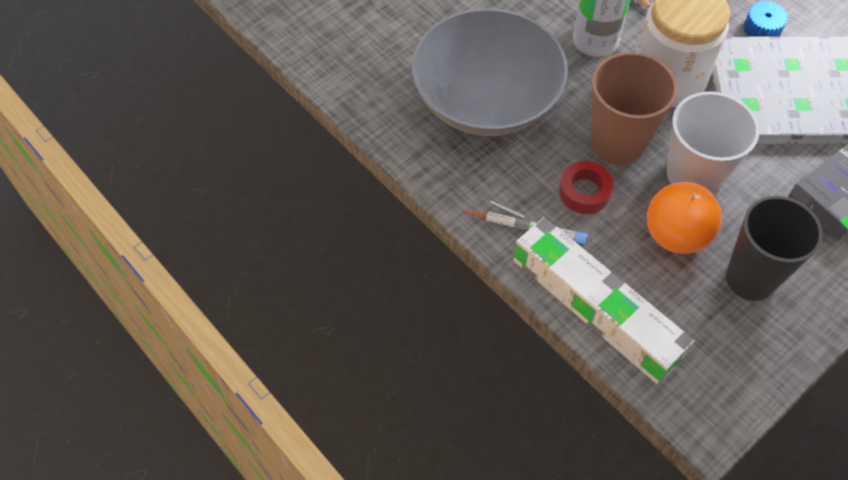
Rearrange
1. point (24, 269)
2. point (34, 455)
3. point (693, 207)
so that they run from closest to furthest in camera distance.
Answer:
point (693, 207), point (34, 455), point (24, 269)

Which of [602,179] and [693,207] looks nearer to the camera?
[693,207]

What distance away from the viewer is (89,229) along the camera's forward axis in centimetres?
86.3

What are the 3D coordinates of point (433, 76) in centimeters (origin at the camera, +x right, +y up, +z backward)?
(1.0, 18.1, -103.9)

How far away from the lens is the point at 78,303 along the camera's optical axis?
62.87 inches

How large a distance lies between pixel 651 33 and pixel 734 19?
7.66 inches

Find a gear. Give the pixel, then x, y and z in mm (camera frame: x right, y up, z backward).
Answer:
(765,20), at (391, 251, -1077)

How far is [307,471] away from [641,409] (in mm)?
343

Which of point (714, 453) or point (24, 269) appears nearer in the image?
point (714, 453)

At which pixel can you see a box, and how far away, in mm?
(602, 300), 879 mm

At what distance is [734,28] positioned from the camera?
110.2cm

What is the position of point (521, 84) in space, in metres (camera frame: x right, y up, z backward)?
(0.109, 0.174, -1.053)

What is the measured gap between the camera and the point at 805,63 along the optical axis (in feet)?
3.453

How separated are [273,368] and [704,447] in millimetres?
849

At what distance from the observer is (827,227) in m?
0.960

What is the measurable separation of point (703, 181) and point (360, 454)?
75.1cm

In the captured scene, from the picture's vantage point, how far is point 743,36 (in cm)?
109.6

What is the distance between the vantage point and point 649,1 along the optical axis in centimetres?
112.4

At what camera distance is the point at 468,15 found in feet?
3.415
